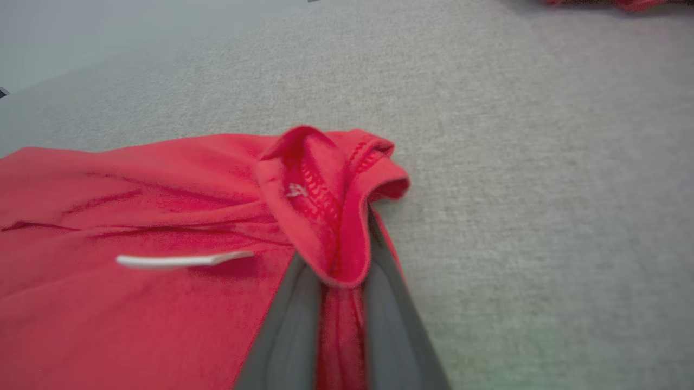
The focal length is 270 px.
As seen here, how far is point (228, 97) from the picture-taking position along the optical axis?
0.168 m

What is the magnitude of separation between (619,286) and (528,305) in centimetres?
2.8

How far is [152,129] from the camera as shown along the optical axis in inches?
6.58

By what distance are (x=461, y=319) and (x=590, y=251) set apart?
0.047 metres

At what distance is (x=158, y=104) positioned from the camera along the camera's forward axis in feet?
0.605

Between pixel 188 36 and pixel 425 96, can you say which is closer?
pixel 425 96

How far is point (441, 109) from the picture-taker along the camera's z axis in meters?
0.125

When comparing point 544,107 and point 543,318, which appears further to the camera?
point 544,107

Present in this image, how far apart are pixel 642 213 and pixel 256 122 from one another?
16.8 centimetres

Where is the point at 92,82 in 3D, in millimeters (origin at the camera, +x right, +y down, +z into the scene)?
(-252, -108, 255)

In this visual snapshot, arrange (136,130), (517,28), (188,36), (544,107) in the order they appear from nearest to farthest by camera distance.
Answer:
(544,107), (517,28), (136,130), (188,36)

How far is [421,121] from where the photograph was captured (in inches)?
4.85

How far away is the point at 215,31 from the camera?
0.860 feet

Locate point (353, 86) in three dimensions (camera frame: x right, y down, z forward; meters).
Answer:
(0.005, -0.057, 0.148)

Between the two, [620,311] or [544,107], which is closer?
[620,311]

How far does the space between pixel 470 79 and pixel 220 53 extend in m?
0.193

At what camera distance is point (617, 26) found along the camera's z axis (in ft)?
0.449

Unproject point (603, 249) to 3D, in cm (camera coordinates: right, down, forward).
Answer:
(8.2, 1.9, 8.1)

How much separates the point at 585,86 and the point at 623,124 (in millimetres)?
25

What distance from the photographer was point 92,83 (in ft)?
0.823

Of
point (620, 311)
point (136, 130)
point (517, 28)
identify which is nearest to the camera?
point (620, 311)

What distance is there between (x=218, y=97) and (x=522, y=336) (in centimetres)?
19.4

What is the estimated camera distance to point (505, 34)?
149mm
